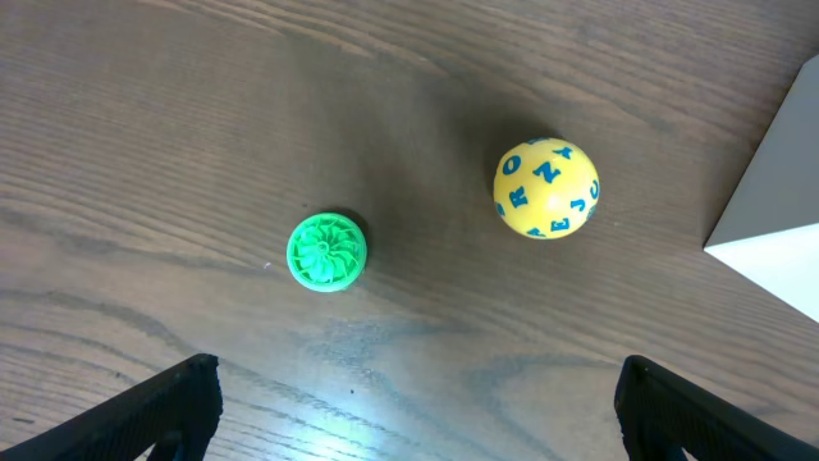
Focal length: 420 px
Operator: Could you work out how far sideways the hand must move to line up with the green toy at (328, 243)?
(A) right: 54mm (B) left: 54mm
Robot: (B)
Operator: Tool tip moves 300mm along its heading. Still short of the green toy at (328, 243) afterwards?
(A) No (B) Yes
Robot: (A)
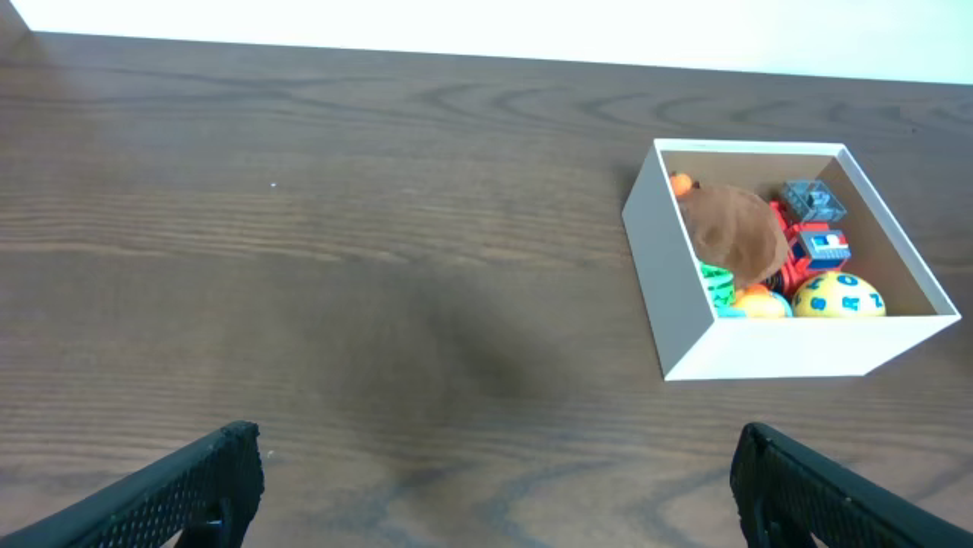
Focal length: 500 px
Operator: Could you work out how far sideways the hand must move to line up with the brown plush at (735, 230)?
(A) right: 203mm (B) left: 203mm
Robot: (A)
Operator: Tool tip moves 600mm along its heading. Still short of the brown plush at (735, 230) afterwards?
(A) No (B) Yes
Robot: (A)
